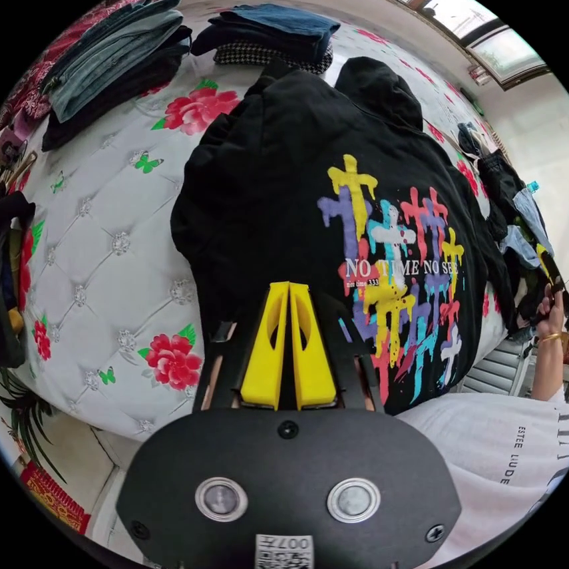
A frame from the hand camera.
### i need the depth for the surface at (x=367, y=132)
36.2 cm

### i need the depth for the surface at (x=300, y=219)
31.7 cm

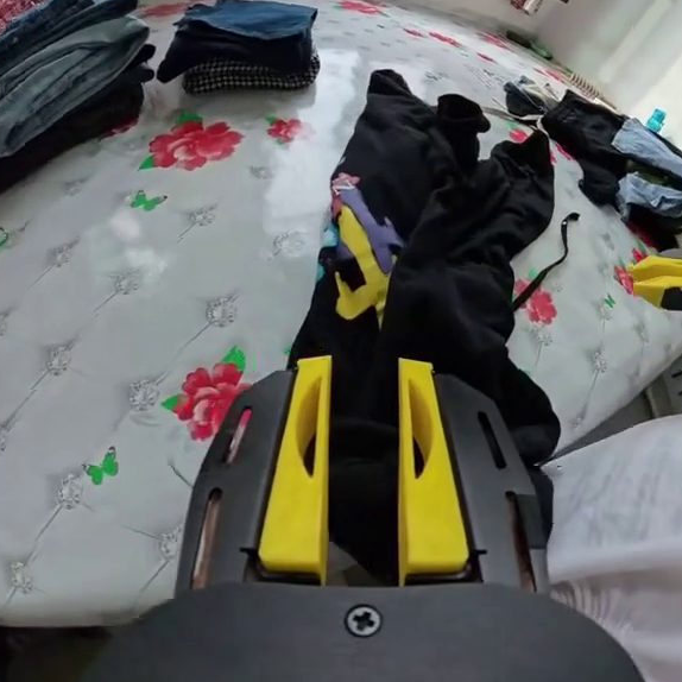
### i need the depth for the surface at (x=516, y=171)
65.7 cm

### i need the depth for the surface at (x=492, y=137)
78.3 cm

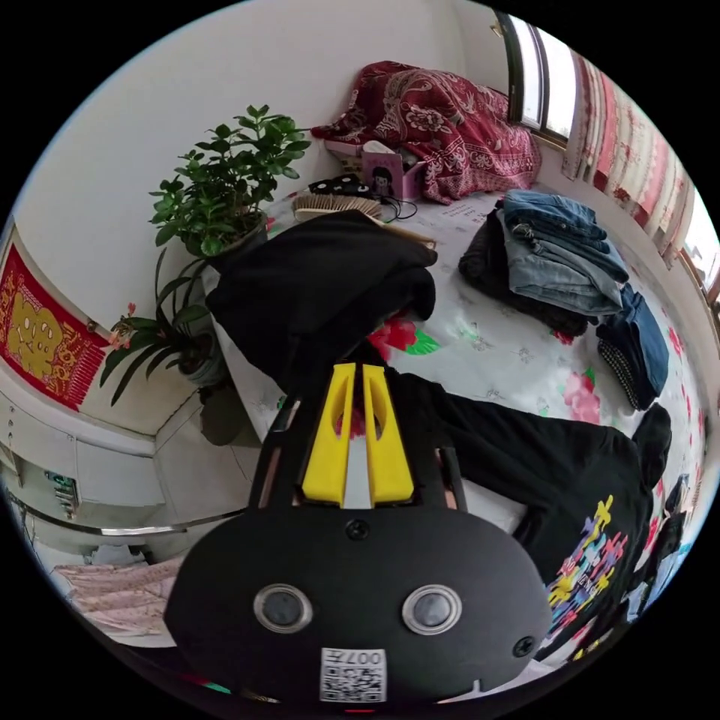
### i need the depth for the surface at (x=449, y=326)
63.2 cm

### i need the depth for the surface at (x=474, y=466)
47.4 cm

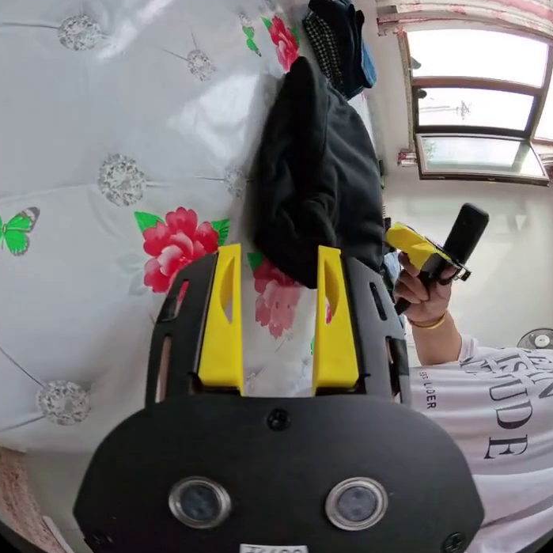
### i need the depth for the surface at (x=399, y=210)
272.0 cm

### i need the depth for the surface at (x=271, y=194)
30.5 cm

